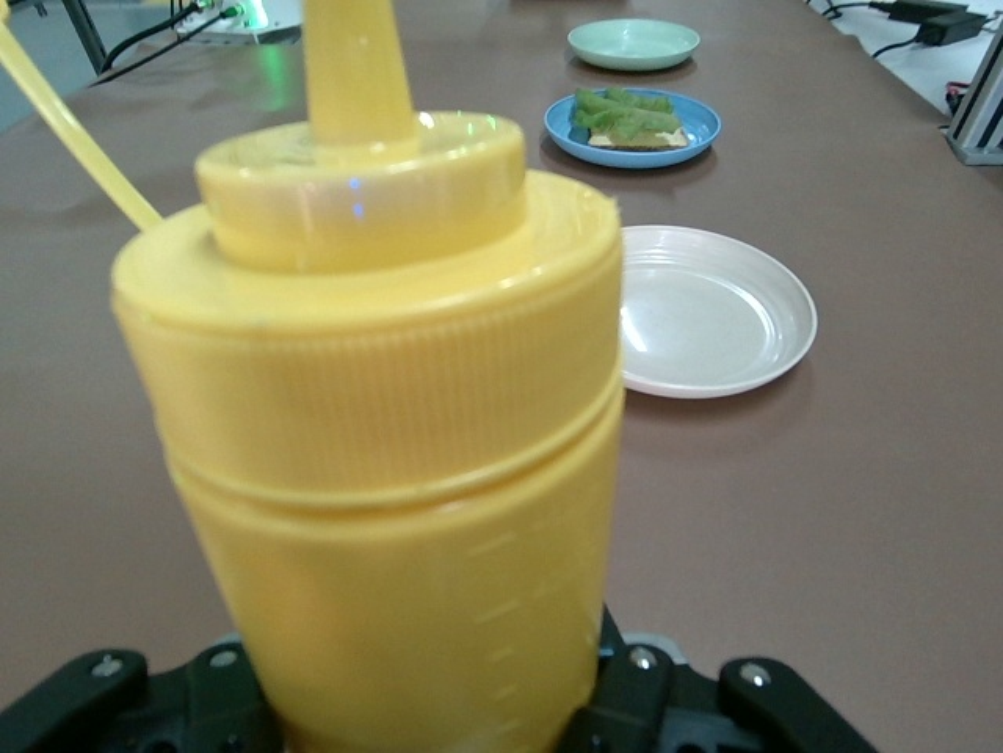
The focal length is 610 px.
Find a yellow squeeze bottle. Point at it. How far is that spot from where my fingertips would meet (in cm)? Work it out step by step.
Where the fingertips would meet: pixel (465, 600), depth ≈ 16.4 cm
Yellow squeeze bottle: pixel (373, 330), depth ≈ 5.3 cm
Forward = object depth - fingertip depth = 5.3 - 16.4 = -11.1 cm
Right of the fingertips ≈ -0.1 cm
Down from the fingertips ≈ -6.4 cm
Distance = sqrt(forward^2 + right^2 + down^2) = sqrt((-11.1)^2 + (-0.1)^2 + (-6.4)^2) = 12.8 cm
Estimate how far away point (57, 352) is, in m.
0.45
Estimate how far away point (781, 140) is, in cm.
70.0
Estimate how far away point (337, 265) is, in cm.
5.7
